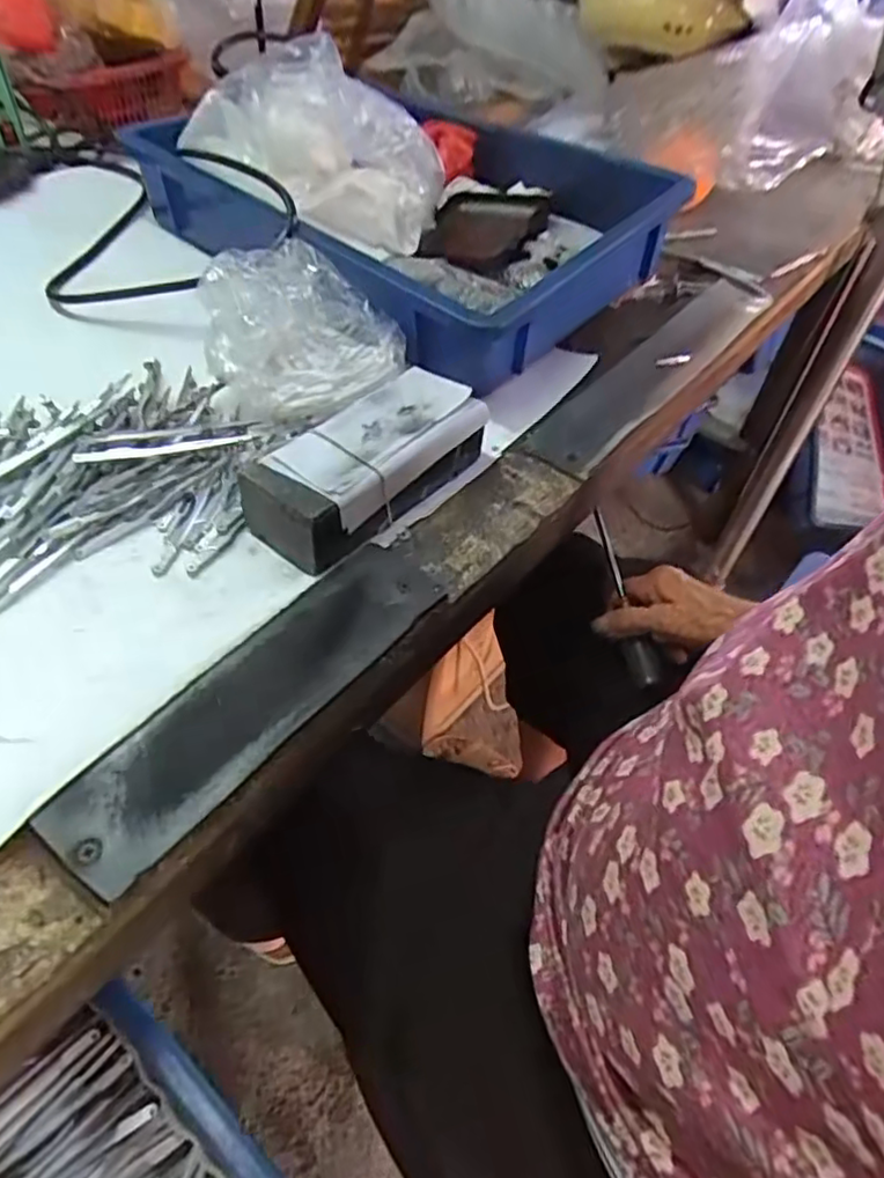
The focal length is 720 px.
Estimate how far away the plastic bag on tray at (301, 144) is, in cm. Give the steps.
Edges: (205, 95), (430, 225)
Physical size ≈ 21.3 cm
Size in the image = √((430 - 205)² + (225 - 95)²) = 260 px
Distance = focal length × physical size / size in the image = 720 × 21.3 / 260 = 59.0 cm
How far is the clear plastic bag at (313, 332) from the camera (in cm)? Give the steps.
Edges: (205, 344), (405, 344)
Physical size ≈ 13.7 cm
Size in the image = 405 - 205 = 200 px
Distance = focal length × physical size / size in the image = 720 × 13.7 / 200 = 49.3 cm
